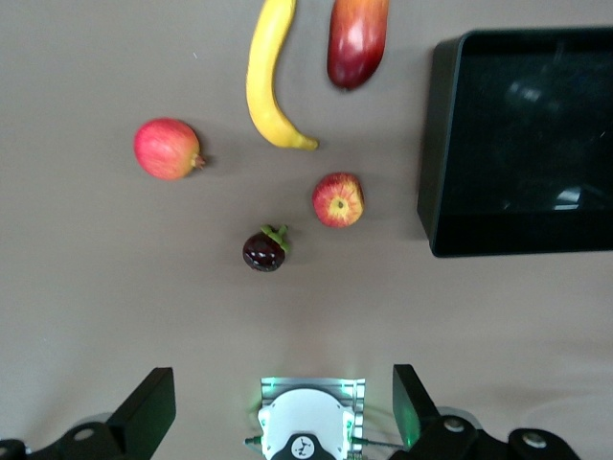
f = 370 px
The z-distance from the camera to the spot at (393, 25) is 0.440 m.
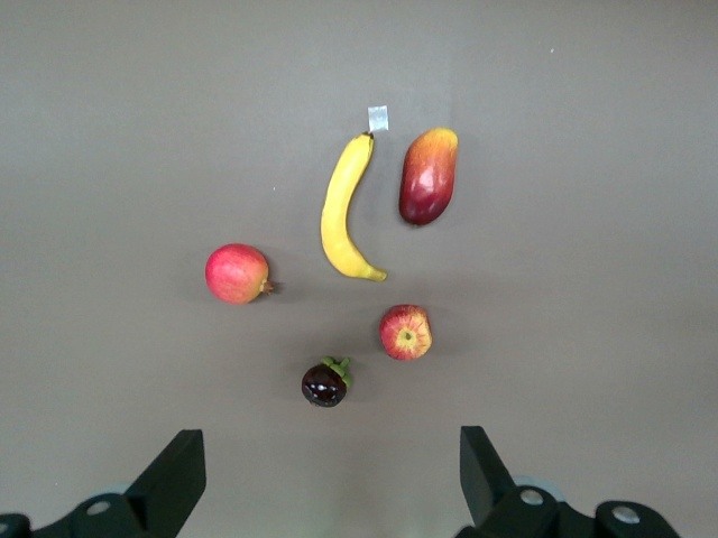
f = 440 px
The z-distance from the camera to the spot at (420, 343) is 0.544 m.
